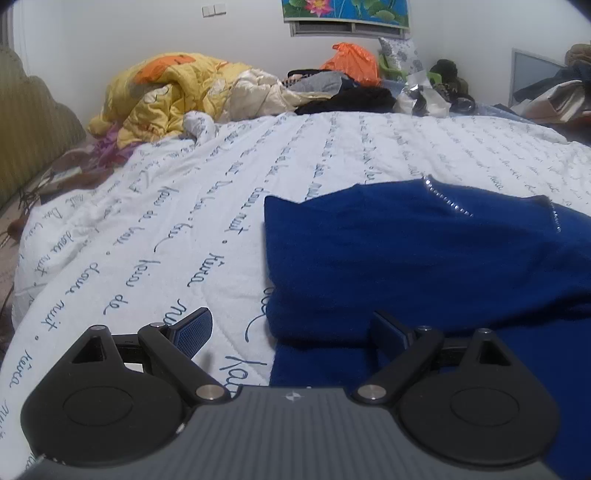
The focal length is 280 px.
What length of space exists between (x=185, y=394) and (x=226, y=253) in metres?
0.186

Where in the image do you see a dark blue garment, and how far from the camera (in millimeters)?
[425,259], 180 millimeters

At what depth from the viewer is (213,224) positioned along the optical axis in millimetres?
280

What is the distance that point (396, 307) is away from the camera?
159 mm

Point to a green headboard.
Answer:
(33,137)

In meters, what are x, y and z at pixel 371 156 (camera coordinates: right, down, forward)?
(0.118, -0.136, 0.383)

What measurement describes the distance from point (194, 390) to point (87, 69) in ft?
7.690

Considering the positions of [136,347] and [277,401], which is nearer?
[277,401]

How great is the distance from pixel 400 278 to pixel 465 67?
2945mm

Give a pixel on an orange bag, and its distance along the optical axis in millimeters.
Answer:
(351, 63), 1223 millimeters

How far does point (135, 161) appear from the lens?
48.8cm

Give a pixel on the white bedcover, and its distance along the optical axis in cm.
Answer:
[222, 192], 33.6 cm

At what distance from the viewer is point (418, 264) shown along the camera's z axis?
0.178 m

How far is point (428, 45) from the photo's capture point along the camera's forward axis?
6.279 ft

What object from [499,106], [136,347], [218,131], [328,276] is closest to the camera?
[136,347]

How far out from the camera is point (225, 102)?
26.77 inches

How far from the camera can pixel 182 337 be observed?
10.9 centimetres

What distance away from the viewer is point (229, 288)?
0.206 m

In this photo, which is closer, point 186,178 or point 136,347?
point 136,347

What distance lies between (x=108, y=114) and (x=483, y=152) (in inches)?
40.35

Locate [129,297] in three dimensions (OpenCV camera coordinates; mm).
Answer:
(-139, 42, 204)
